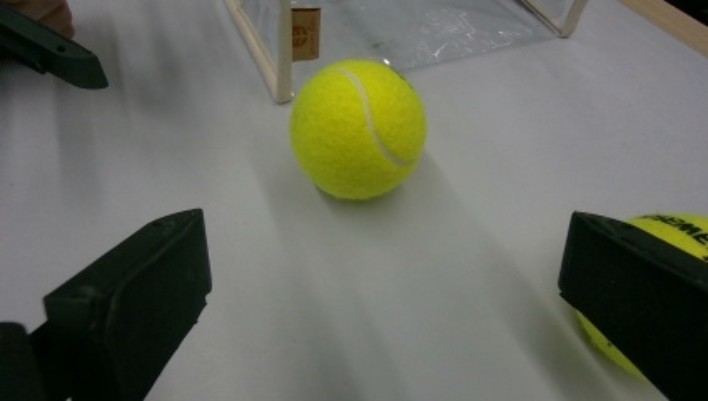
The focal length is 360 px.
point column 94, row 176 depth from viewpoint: 7.8 inches
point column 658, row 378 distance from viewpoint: 2.7 inches
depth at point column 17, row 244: 6.8 inches
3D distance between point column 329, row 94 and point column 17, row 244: 6.6 inches
